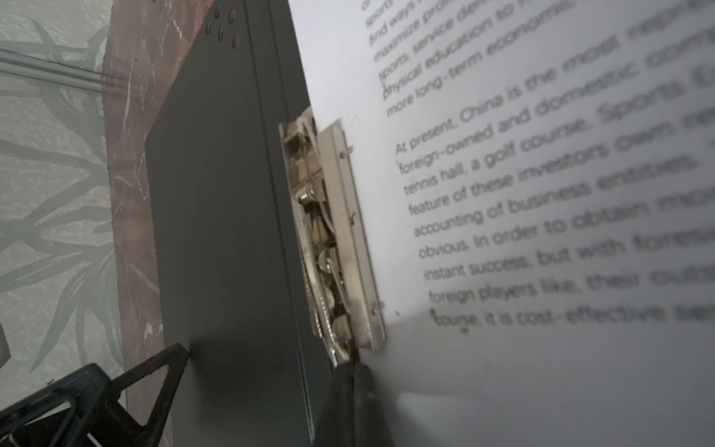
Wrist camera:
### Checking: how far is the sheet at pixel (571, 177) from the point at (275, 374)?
0.135 m.

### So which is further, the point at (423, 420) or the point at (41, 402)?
The point at (41, 402).

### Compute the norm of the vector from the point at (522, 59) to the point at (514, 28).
0.007 m.

